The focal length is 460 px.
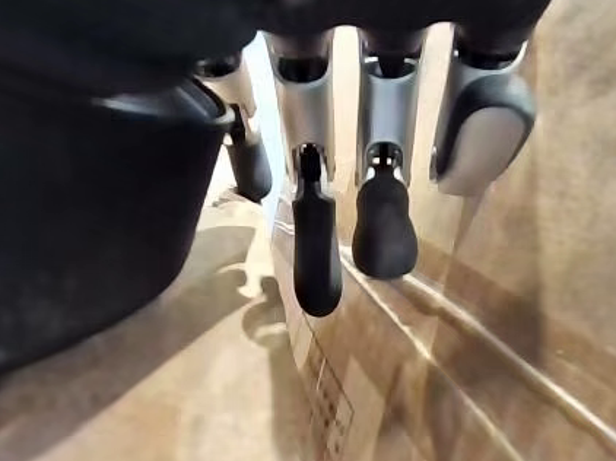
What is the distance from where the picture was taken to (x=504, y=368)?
0.151 metres

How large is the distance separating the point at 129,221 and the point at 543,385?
129 millimetres

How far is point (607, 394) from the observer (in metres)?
0.121

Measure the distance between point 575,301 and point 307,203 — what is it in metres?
0.086

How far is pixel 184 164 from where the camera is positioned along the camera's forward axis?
0.366ft

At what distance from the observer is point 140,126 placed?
3.86 inches

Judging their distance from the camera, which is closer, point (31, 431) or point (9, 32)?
point (9, 32)

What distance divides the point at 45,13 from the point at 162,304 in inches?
3.65

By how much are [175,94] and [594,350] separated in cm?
12.9

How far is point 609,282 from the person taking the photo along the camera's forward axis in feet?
0.406

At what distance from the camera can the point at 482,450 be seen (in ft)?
0.510

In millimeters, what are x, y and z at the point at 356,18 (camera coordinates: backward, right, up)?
(-76, 8, 34)

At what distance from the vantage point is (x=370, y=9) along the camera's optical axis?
0.074 meters

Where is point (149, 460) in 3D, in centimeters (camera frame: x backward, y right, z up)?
(-9.7, -3.3, -4.8)

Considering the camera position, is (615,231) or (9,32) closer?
(9,32)

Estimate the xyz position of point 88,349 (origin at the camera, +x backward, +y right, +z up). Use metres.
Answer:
(-0.120, -0.055, -0.030)

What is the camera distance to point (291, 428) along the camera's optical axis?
0.115 meters

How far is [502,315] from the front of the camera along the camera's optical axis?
15.3 cm

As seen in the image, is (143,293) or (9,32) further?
(143,293)

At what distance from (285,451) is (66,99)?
86mm
